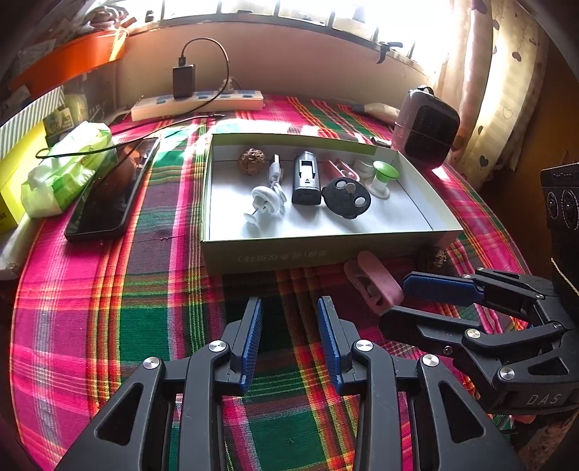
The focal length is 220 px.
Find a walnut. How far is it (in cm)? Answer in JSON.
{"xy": [252, 161], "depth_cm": 20.2}
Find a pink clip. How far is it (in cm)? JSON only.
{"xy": [373, 281], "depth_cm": 13.9}
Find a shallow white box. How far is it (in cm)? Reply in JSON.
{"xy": [261, 255], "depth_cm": 13.6}
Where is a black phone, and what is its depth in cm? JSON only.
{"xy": [109, 191], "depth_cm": 16.7}
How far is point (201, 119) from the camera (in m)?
0.306
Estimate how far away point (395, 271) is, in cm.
17.6
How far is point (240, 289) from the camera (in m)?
0.144
